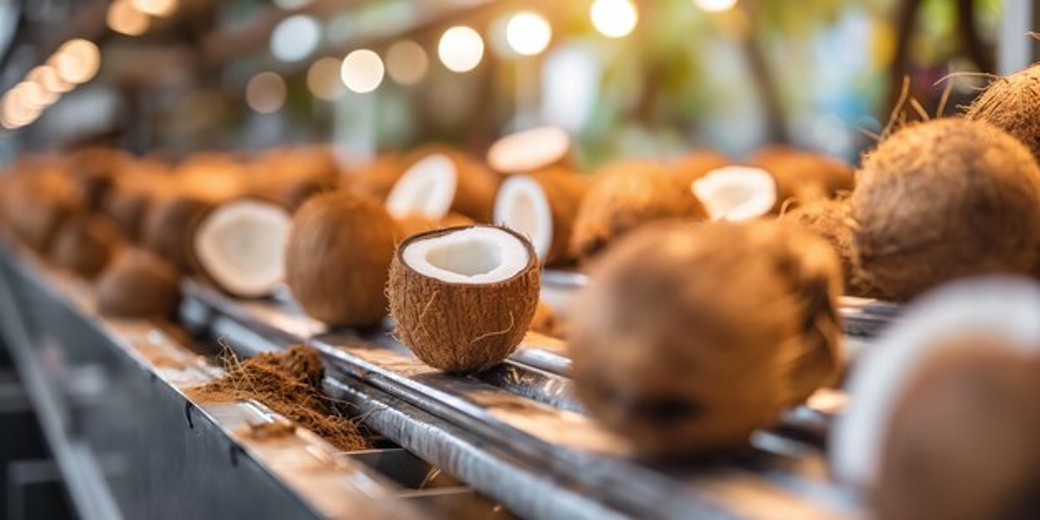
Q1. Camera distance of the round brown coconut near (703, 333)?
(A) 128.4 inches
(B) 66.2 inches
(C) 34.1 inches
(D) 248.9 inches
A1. (C) 34.1 inches

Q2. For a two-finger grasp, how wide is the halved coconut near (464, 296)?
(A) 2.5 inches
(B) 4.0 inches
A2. (B) 4.0 inches

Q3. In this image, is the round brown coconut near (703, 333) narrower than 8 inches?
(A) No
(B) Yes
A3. (B) Yes

